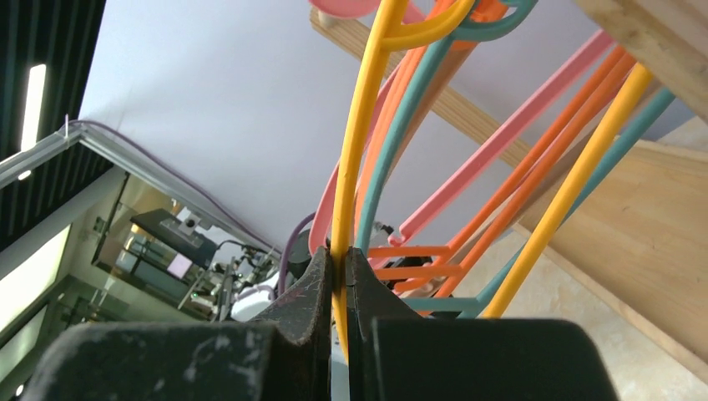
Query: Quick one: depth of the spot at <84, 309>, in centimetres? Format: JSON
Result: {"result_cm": 440.8}
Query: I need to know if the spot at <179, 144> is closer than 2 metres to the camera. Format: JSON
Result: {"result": true}
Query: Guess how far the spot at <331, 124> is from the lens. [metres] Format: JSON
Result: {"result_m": 0.760}
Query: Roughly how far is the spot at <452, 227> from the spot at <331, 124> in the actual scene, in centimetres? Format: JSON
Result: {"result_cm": 37.8}
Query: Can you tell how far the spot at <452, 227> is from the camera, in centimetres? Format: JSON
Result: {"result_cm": 86.8}
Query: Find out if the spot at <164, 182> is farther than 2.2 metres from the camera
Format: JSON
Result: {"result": false}
